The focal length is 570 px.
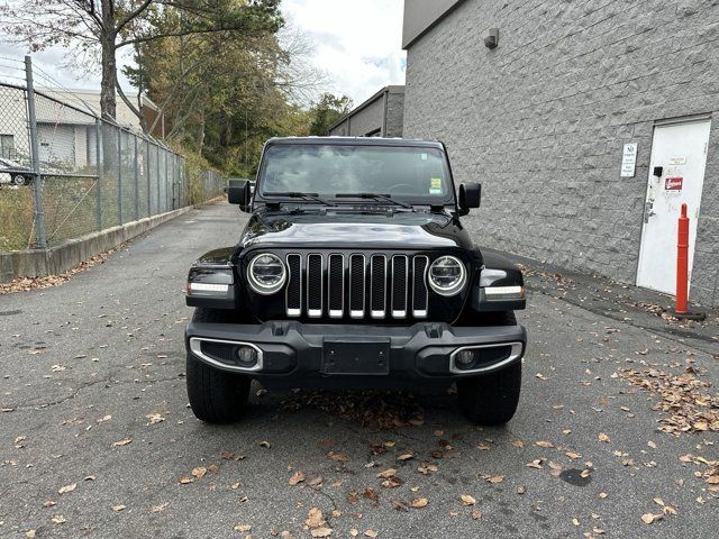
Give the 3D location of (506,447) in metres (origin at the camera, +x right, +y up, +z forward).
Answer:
(0.88, -1.07, 3.43)

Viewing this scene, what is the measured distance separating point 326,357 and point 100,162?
9.39 metres

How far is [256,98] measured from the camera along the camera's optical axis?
32219mm

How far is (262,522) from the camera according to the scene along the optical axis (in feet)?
8.68

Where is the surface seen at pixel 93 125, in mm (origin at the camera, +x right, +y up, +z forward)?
(-5148, 2797, 11031)

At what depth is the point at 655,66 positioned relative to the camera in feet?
27.2

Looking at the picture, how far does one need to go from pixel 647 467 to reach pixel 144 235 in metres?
13.5

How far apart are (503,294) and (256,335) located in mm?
1387

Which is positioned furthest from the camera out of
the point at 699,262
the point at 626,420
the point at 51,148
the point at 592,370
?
the point at 51,148

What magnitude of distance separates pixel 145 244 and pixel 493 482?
448 inches

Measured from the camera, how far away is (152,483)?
2969mm

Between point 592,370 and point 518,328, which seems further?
point 592,370

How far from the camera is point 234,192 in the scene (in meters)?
4.69

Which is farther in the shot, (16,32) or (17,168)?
(16,32)

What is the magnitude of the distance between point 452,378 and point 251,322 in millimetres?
1180

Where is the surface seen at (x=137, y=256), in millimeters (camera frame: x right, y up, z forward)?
(-4265, 248, 10945)

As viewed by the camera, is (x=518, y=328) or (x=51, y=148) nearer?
(x=518, y=328)

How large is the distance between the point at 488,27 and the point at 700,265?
873 cm

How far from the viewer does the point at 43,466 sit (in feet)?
10.2

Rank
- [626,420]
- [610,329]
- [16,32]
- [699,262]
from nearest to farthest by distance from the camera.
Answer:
1. [626,420]
2. [610,329]
3. [699,262]
4. [16,32]

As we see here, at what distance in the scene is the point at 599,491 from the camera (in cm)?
297

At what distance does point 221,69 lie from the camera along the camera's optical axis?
97.1ft

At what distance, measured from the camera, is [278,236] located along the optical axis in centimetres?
326
